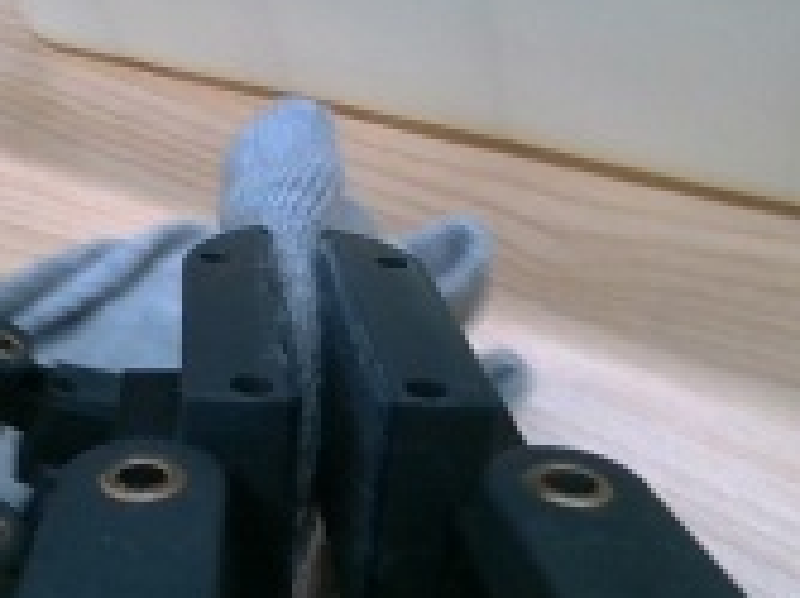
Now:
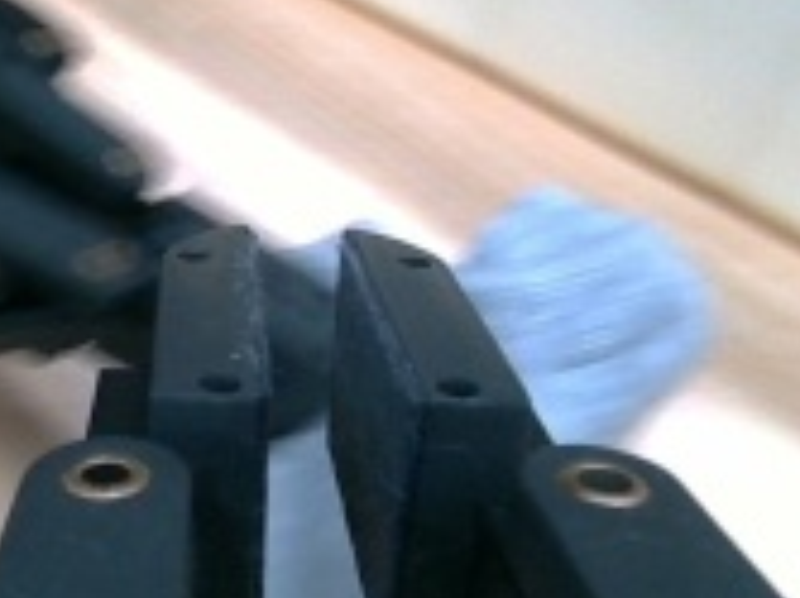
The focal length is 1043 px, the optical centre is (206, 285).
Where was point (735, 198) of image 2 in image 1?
[530, 142]
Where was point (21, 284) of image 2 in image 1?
moved
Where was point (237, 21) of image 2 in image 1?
[99, 115]
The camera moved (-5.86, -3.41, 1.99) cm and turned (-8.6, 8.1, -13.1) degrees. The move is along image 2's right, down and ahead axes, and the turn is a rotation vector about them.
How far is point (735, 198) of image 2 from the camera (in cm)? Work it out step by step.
Match in image 1: (530, 142)
Lens distortion: small
With the camera's turn undone = (530, 142) rotated by (8.6, -8.1, 13.1) degrees = (423, 48)
Disparity in x = 423 - 735 = -312 px
Pixels from centre = 423 - 206 = 217 px
Depth = (focal length * move right - pixels from centre * move ahead) / disparity = (1043 * (-5.86) - 217 * 1.99) / (-312) = (-6111.98 - 431.83) / (-312) = -6543.81 / (-312) = 21.0 cm
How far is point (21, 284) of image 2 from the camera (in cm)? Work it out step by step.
Match in image 1: it moved, so can't triangulate
Estimated depth: about 13.1 cm
